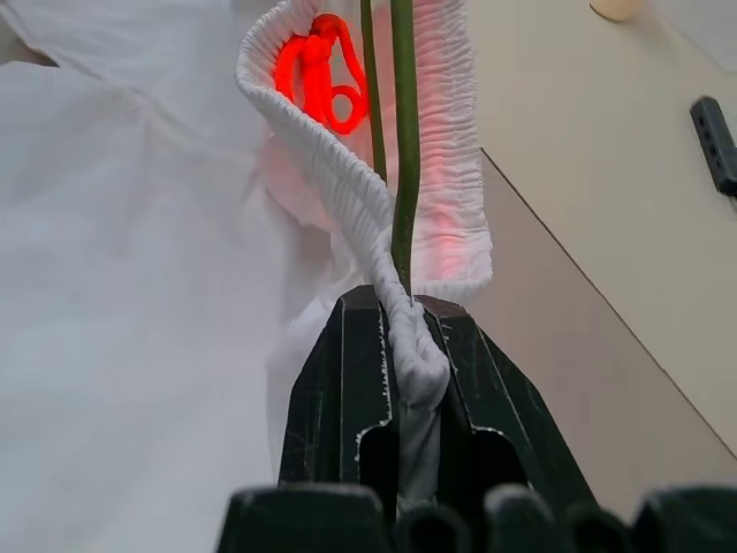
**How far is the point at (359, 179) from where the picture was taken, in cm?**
About 10.6 centimetres

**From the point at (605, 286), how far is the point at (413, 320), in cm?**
About 28.1 centimetres

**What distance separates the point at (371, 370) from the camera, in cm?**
About 6.2 centimetres

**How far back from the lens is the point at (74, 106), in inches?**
About 9.9 inches

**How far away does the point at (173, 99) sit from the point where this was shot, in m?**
About 0.278 metres

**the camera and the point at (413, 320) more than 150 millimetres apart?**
No

